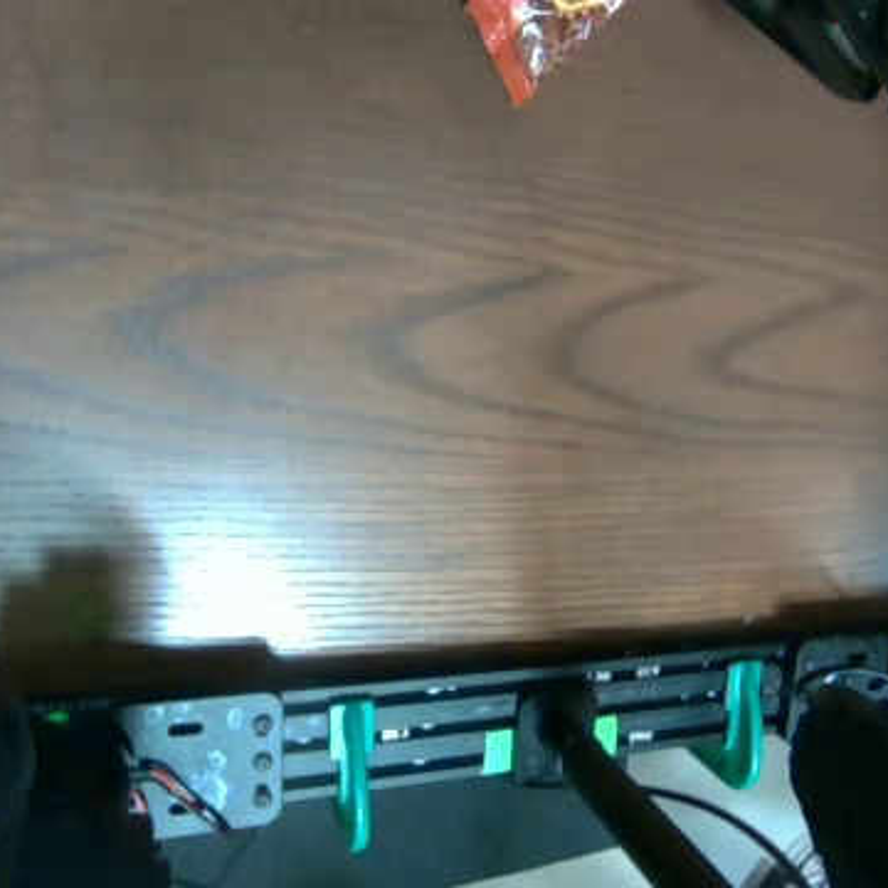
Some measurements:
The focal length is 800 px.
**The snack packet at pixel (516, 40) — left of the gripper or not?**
No.

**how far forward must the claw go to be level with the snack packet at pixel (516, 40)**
About 35.5 centimetres.

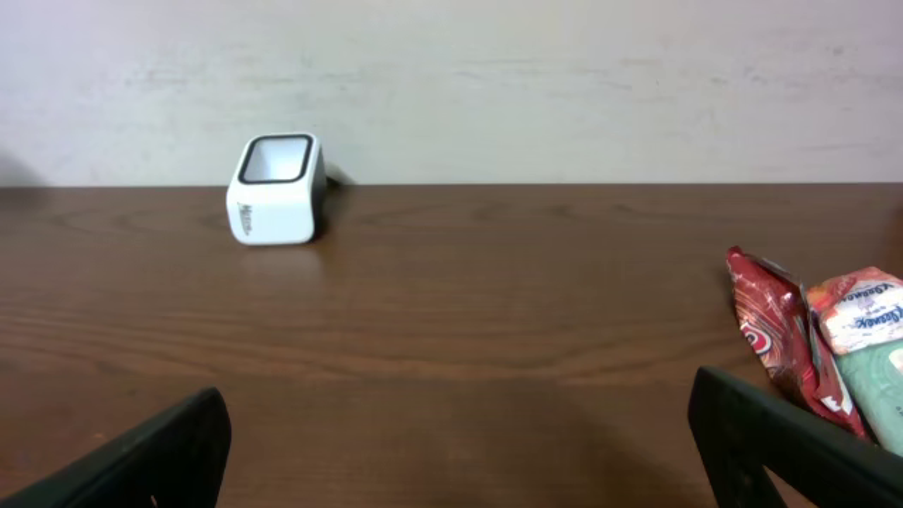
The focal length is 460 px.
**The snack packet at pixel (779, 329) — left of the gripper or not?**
No.

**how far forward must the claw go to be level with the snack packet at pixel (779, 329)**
About 20.8 centimetres.

